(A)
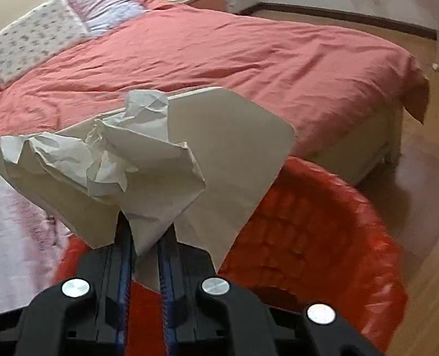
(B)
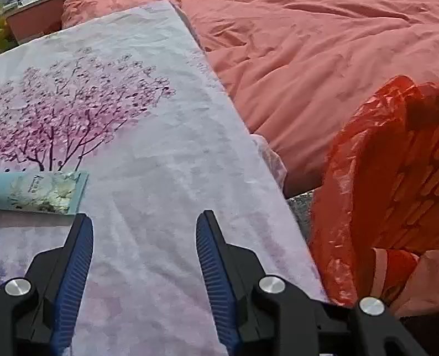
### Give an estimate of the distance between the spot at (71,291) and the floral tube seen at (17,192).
136 mm.

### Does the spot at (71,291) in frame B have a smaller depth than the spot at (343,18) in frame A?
Yes.

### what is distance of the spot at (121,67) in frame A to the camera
1384 mm.

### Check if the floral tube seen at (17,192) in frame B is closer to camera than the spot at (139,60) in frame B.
Yes.

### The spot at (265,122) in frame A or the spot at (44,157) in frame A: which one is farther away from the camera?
The spot at (265,122) in frame A.

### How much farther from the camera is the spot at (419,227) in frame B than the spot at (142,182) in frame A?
228 mm.

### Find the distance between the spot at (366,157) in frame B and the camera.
202 mm.

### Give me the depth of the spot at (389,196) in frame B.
286 mm.

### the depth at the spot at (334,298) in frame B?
151 mm.

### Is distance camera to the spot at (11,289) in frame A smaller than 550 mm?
Yes.

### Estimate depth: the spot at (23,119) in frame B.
262 mm.

